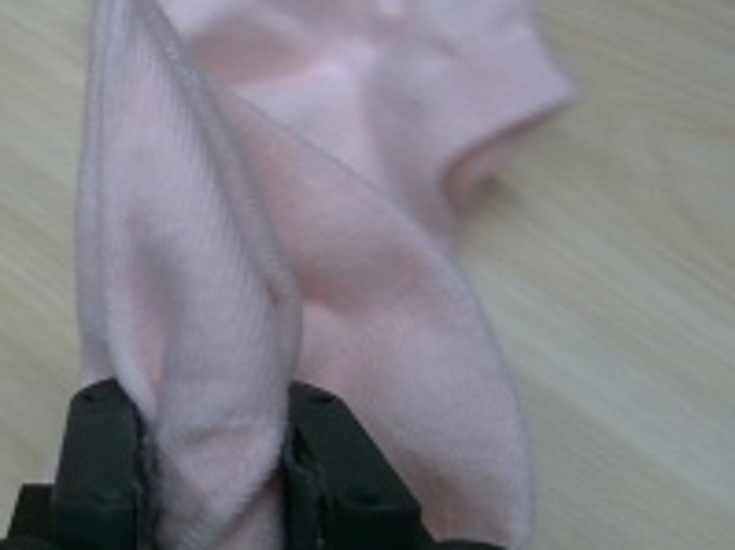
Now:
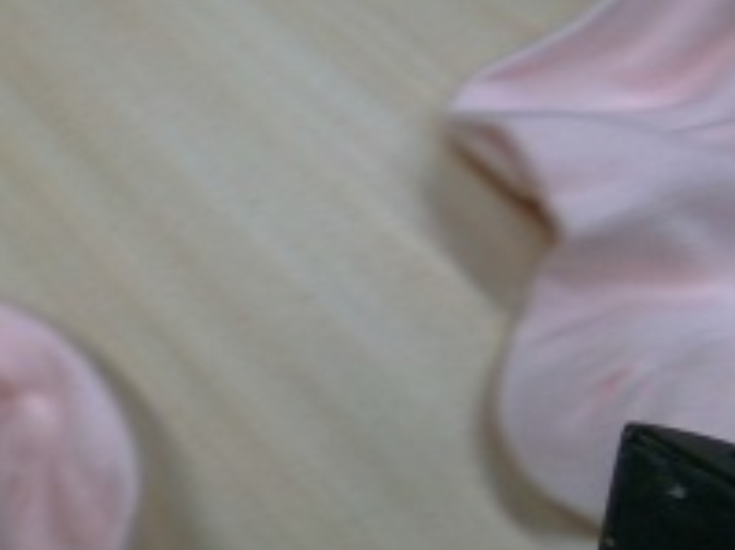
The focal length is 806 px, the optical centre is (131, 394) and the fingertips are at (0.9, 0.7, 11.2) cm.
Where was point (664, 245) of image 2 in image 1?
[264, 36]
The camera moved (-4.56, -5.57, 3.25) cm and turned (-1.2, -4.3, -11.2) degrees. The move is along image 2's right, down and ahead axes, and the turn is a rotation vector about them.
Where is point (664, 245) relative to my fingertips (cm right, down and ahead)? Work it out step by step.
Same point in image 1: (264, 36)
Lens distortion: small
Without the rotation = (264, 36) rotated by (1.2, 4.3, 11.2) degrees = (399, 48)
Parallax in x = 399 - 664 = -265 px
Pixels from centre = 399 - 131 = 268 px
Depth = (focal length * move right - pixels from centre * move ahead) / parallax = (806 * (-4.56) - 268 * 3.25) / (-265) = (-3675.36 - 871) / (-265) = -4546.36 / (-265) = 17.2 cm
Right of the camera = (x - centre x) * depth / focal length = (664 - 131) * 17.2 / 806 = 11.4 cm
Down from the camera = (y - centre y) * depth / focal length = (245 - 394) * 17.2 / 806 = -3.2 cm
Offset = (right, down, depth) - fingertips = (11.4, -3.2, 17.2) - (0.9, 0.7, 11.2) = (10.5, -3.9, 6.0) cm
Between the fingers? no
